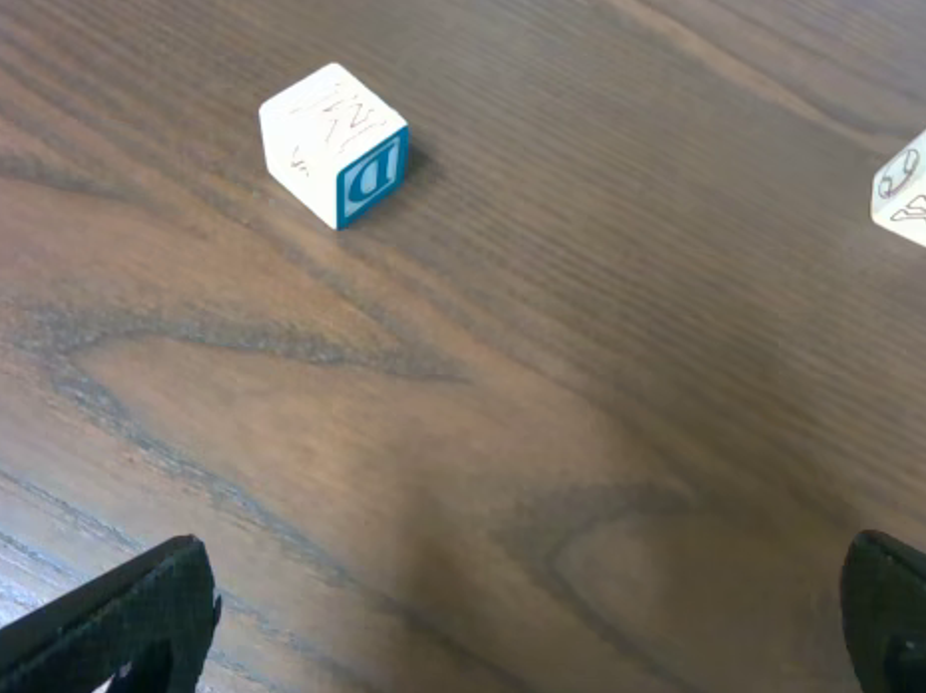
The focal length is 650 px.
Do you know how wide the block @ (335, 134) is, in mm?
42 millimeters
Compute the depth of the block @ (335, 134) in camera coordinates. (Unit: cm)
18 centimeters
